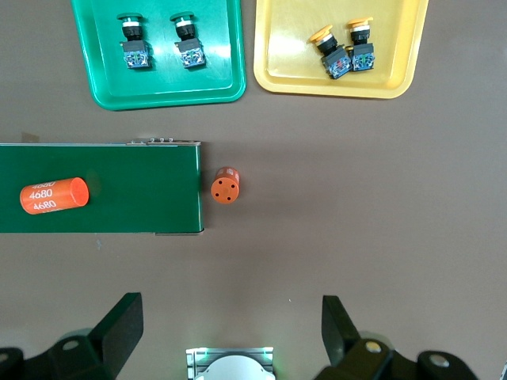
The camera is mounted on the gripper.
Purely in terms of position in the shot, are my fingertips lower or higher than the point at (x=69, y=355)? Higher
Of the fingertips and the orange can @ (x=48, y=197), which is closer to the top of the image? The orange can @ (x=48, y=197)
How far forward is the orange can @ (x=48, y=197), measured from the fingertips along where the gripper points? 12 inches
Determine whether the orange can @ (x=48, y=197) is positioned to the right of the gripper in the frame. No
